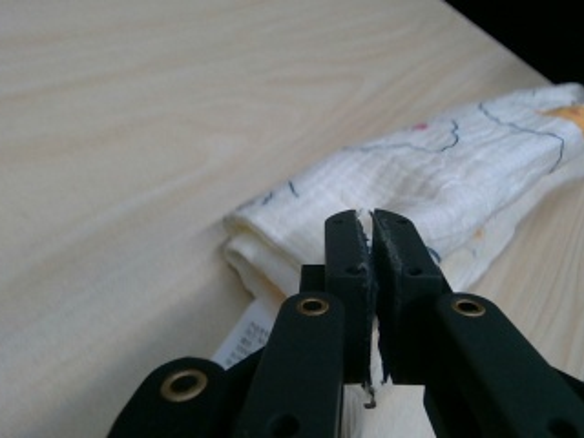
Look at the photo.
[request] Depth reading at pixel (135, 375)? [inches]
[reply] 4.4 inches.
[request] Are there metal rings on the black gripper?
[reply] Yes, there are brass-coloured rings on the gripper's joints.
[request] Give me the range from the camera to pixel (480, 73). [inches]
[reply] 12.0 inches.
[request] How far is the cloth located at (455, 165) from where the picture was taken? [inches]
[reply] 6.3 inches.
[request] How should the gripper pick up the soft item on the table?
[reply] Pinch a folded edge and lift.
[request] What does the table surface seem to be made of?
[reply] Light wood or wood-look laminate.
